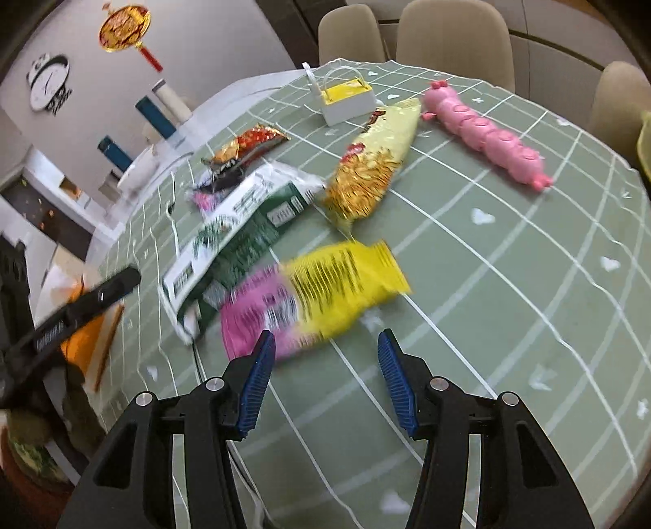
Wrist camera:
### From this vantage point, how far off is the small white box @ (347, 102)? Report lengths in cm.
roughly 23.0 centimeters

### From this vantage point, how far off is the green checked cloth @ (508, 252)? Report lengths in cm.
roughly 12.3 centimeters

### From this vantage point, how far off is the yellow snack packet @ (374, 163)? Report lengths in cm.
roughly 16.0 centimeters

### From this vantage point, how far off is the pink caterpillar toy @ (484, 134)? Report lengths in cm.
roughly 14.4 centimeters

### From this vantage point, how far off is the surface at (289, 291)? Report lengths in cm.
roughly 15.0 centimeters

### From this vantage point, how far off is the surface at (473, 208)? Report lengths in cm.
roughly 14.5 centimeters

